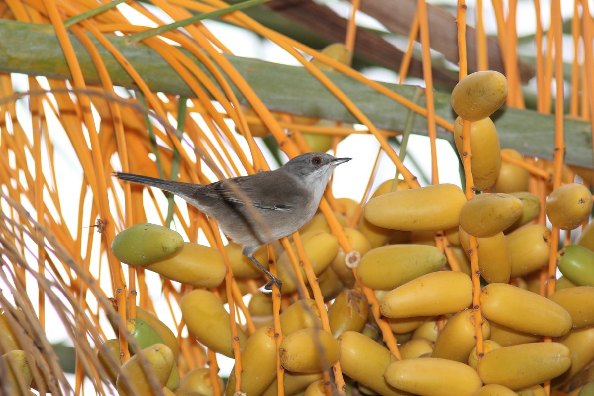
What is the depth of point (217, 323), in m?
3.600
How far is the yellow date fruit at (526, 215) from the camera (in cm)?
363.1
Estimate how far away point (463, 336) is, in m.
3.553
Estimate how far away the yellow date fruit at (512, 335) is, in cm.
357.3
